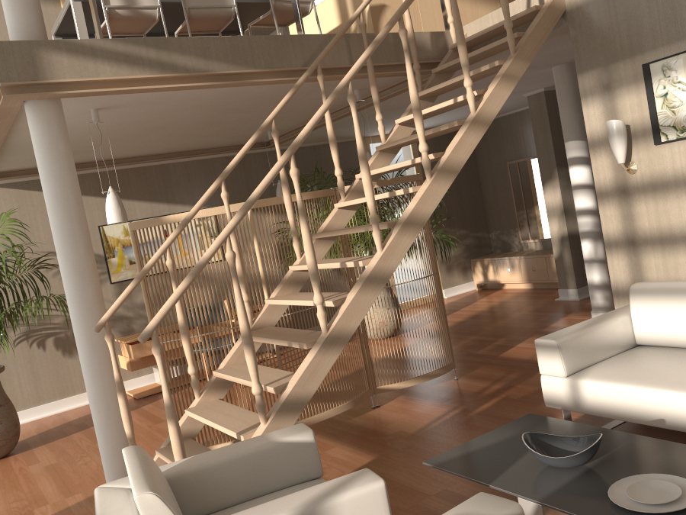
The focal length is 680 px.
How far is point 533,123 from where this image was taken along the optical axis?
25.2 ft

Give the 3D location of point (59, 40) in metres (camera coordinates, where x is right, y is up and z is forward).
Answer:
(-1.59, 1.21, 3.80)

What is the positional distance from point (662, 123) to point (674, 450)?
85.0 inches

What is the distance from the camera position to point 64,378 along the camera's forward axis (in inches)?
275

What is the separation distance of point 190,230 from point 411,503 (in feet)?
16.8

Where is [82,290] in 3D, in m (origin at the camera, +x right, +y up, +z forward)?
(-1.51, -0.19, 3.93)

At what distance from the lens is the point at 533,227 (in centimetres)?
939

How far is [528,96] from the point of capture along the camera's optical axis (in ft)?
25.2

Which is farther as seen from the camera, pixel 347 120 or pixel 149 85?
pixel 347 120

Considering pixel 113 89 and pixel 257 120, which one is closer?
pixel 113 89

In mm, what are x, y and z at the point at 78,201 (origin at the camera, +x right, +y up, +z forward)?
(-1543, 324, 3951)

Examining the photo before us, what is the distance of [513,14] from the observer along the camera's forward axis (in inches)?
189

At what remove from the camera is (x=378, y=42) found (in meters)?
3.65

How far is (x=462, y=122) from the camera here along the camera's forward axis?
4.01 metres

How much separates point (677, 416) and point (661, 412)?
82 mm

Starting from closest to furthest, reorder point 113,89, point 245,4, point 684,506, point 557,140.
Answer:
point 684,506 → point 113,89 → point 245,4 → point 557,140

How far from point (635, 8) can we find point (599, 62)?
383mm

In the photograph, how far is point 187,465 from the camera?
2.71 metres

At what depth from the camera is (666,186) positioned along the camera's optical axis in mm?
4084

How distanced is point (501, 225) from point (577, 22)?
18.6 feet

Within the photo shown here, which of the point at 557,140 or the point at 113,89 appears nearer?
the point at 113,89

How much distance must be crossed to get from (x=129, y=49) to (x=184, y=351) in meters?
1.81

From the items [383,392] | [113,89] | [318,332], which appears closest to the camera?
[318,332]
